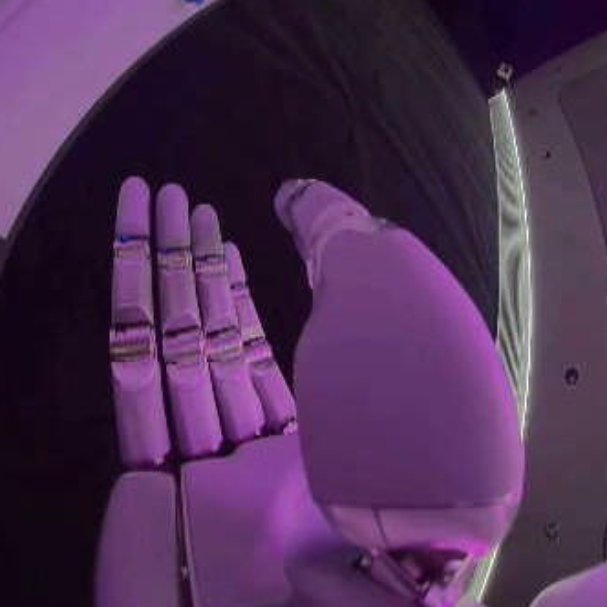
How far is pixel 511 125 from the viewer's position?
5.155 ft

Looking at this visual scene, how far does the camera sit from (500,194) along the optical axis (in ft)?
5.28

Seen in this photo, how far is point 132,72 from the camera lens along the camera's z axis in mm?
153

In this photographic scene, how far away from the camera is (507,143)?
159.0 cm

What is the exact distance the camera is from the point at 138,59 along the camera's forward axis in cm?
15.0

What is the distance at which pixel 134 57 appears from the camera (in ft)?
0.47

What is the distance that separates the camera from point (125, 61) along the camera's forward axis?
136 millimetres
